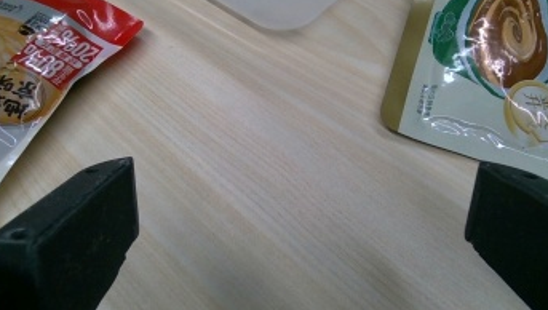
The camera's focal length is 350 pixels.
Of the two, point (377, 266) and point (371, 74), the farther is point (371, 74).
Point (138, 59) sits 16.8 cm from the camera.
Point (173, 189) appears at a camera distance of 13.6 cm.
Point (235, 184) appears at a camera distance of 13.8 cm.
